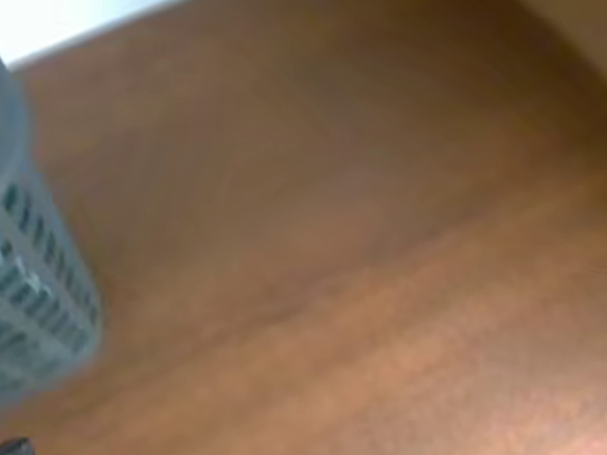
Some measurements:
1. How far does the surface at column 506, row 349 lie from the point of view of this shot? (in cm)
~53.3 centimetres.
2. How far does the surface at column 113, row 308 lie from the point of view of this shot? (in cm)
~57.8 centimetres.
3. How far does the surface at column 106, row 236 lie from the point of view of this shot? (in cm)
~61.5 centimetres.
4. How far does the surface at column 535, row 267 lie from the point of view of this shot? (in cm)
~56.9 centimetres.
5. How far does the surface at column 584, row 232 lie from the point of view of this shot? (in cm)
~58.4 centimetres.
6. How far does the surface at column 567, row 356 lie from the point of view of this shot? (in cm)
~52.5 centimetres.
